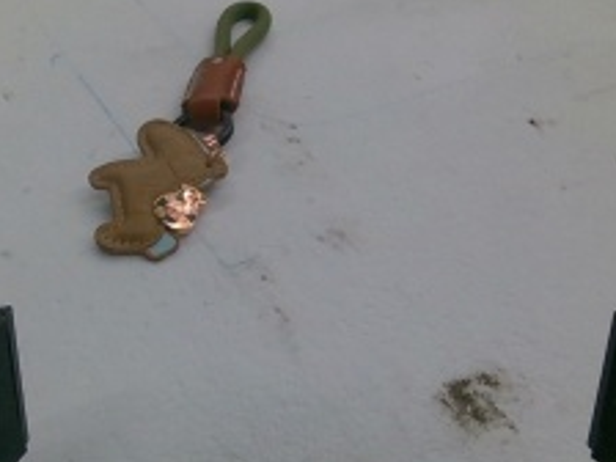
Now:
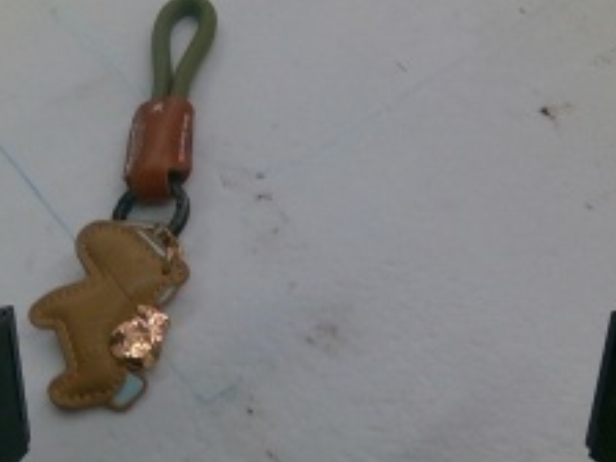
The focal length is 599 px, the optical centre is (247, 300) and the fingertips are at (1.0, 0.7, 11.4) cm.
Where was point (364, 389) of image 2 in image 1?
[363, 278]
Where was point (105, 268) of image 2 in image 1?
[160, 152]
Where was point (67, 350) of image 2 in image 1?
[116, 207]
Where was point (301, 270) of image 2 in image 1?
[319, 192]
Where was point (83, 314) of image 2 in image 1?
[135, 181]
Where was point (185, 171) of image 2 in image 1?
[233, 105]
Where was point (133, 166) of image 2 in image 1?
[191, 96]
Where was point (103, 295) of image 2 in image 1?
[154, 172]
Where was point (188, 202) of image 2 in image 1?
[233, 127]
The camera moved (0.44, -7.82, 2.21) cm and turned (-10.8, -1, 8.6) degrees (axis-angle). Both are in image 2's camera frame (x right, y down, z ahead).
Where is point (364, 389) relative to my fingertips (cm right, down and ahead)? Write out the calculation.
In image 1: (363, 278)
Lens distortion: small
Without the rotation = (363, 278) rotated by (10.8, 1, -8.6) degrees = (364, 144)
Shift in y = 144 − 389 = -245 px
Pixels from centre = 144 − 300 = -156 px
Depth = (focal length × move down − pixels from centre × move ahead) / shift = (599 × (-7.82) − (-156) × 2.21) / (-245) = (-4684.18 − (-344.76)) / (-245) = -4339.42 / (-245) = 17.7 cm
Right of the camera = (x − centre x) × depth / focal length = (364 − 247) × 17.7 / 599 = 3.5 cm
Down from the camera = (y − centre y) × depth / focal length = (389 − 300) × 17.7 / 599 = 2.6 cm
Offset = (right, down, depth) − fingertips = (3.5, 2.6, 17.7) − (1.0, 0.7, 11.4) = (2.5, 1.9, 6.3) cm
If I closed now, would that point be between the fingertips? no
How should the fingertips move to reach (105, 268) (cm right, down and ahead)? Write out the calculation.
In image 1: (160, 152)
Lens distortion: small
Without the rotation = (160, 152) rotated by (10.8, 1, -8.6) degrees = (134, 41)
Shift in y = 41 − 268 = -227 px
Pixels from centre = 41 − 300 = -259 px
Depth = (focal length × move down − pixels from centre × move ahead) / shift = (599 × (-7.82) − (-259) × 2.21) / (-227) = (-4684.18 − (-572.39)) / (-227) = -4111.79 / (-227) = 18.1 cm
Right of the camera = (x − centre x) × depth / focal length = (105 − 247) × 18.1 / 599 = -4.3 cm
Down from the camera = (y − centre y) × depth / focal length = (268 − 300) × 18.1 / 599 = -1.0 cm
Offset = (right, down, depth) − fingertips = (-4.3, -1.0, 18.1) − (1.0, 0.7, 11.4) = (-5.3, -1.7, 6.7) cm
If I closed now, would that point be between the fingertips? no
